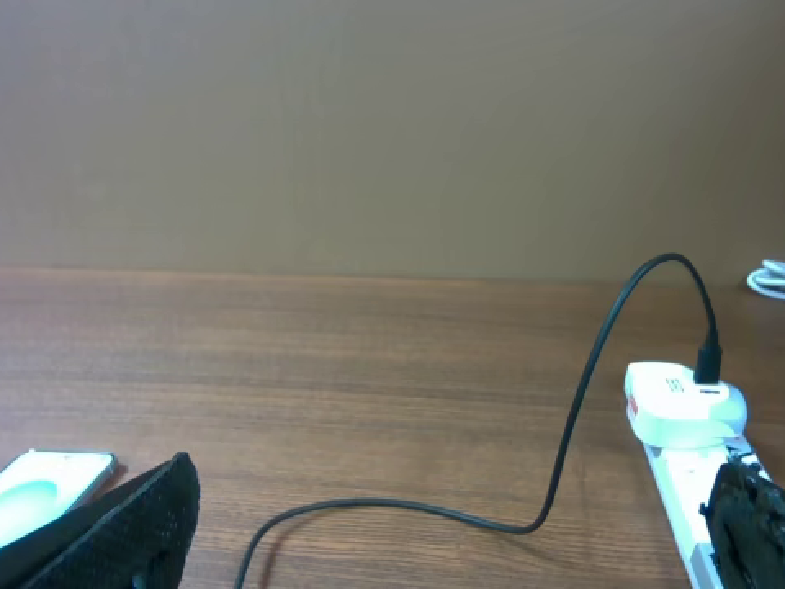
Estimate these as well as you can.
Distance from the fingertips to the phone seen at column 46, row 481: 359 millimeters.
